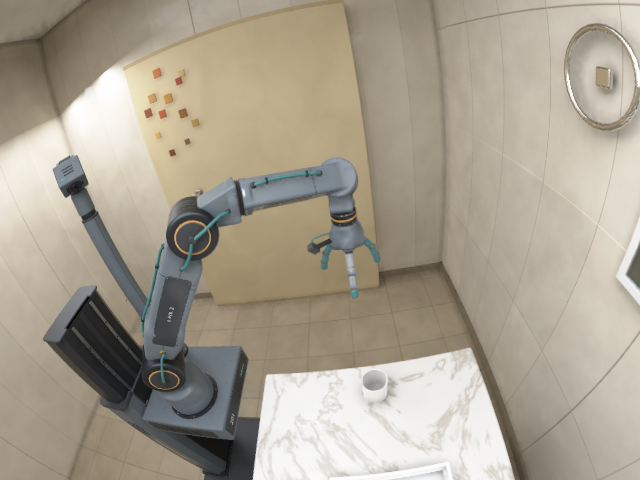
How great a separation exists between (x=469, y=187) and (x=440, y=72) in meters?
0.733

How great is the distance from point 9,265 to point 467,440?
7.963ft

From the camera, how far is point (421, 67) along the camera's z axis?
58.07 inches

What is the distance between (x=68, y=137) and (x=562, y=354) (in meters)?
3.273

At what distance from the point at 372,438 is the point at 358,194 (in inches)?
56.41

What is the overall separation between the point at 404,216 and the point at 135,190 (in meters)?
2.038

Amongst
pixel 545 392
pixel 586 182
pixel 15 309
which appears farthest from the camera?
pixel 15 309

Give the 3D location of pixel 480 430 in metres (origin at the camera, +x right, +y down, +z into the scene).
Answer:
(0.416, 0.493, 0.566)

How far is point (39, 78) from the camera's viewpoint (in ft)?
4.095

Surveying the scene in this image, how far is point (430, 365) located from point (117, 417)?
7.008ft

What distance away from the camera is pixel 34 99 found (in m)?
1.246

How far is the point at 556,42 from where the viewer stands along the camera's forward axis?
528 millimetres

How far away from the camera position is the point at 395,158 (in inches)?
71.16

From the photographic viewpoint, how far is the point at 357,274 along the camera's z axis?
2.169 m

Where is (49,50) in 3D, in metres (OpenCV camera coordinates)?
(-2.094, -1.467, 1.213)

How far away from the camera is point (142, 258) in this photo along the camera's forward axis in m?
2.278

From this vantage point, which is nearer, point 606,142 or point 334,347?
point 606,142

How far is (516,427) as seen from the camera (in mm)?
1018

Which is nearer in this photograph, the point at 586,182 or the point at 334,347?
the point at 586,182

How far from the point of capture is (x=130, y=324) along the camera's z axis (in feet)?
7.369

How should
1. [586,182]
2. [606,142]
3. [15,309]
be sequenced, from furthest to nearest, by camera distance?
[15,309], [586,182], [606,142]

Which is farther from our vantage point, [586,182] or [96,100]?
[96,100]

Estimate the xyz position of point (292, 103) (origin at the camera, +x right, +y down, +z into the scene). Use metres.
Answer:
(-0.153, -0.760, 1.506)
